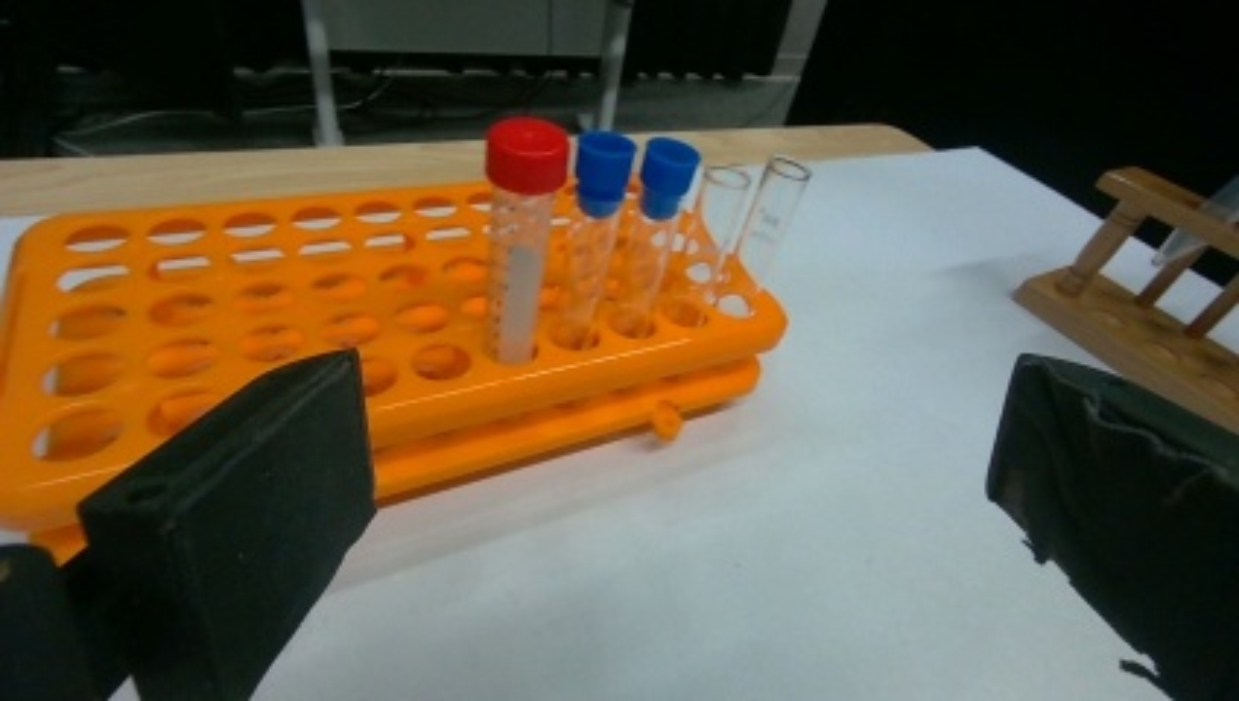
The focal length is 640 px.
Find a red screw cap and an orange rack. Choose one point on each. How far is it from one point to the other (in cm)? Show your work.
Red screw cap: at (527, 141), depth ≈ 15.5 cm
Orange rack: at (170, 299), depth ≈ 19.7 cm
Offset in the image plane ≈ 12.3 cm
Depth offset = 19.7 - 15.5 = 4.2 cm
Total distance = sqrt(offset in the image plane^2 + depth offset^2) = sqrt(12.3^2 + 4.2^2) = 13.0 cm
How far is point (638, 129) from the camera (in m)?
2.014
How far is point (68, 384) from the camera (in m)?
0.170
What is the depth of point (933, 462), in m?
0.268
